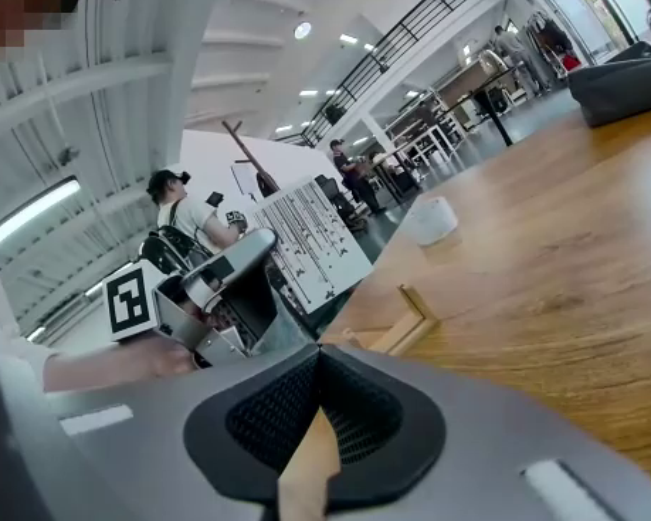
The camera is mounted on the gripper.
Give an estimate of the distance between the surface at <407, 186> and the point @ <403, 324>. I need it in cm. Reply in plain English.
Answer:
The distance separating the surface at <407, 186> and the point @ <403, 324> is roughly 344.9 centimetres.
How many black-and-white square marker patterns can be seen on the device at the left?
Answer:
One black-and-white square marker pattern can be seen there.
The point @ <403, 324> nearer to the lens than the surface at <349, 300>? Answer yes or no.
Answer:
yes
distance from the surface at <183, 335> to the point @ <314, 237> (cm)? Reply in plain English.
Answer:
In the real scene, the surface at <183, 335> and the point @ <314, 237> are separated by 16.0 centimetres, point to point.
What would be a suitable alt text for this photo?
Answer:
A tilted wide-angle view from a gripper beside a wooden tabletop in a large, bright workspace with people in the background.
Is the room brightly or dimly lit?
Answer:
The room is brightly lit, with ceiling lights switched on and daylight coming through windows.
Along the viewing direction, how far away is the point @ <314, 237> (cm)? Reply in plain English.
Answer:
Looking through the camera, the point @ <314, 237> is about 23.4 centimetres away.
